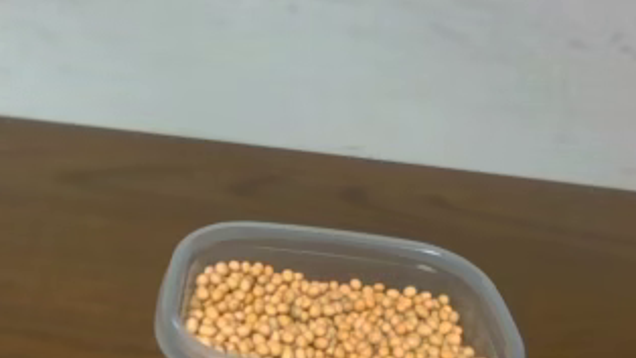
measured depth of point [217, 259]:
32.6 centimeters.
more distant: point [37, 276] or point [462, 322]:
Point [37, 276].
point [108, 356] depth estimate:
33.5 centimeters.
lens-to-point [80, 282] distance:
39.0 centimeters.
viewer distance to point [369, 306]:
31.8 centimeters.
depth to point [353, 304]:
31.7 centimeters.
